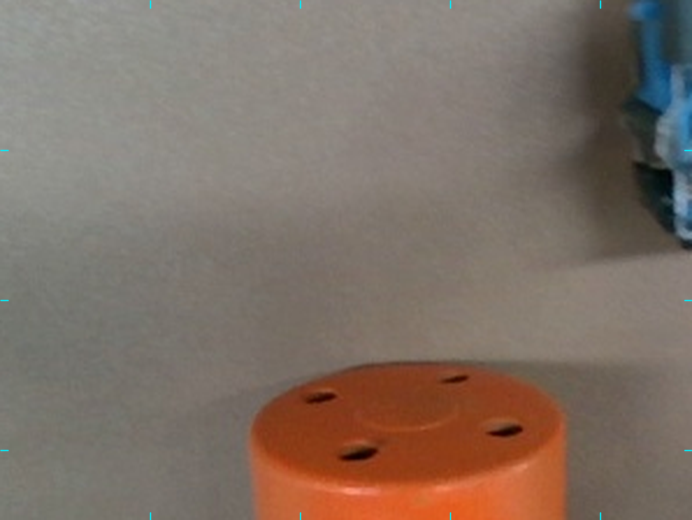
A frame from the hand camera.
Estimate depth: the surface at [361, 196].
14.4 centimetres
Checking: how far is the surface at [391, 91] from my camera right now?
14.0 centimetres
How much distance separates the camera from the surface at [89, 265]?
15.1 centimetres
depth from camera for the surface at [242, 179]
14.5 centimetres
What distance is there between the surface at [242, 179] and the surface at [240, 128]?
0.8 centimetres
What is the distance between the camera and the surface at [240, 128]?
14.3 centimetres
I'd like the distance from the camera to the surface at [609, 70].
13.6 centimetres
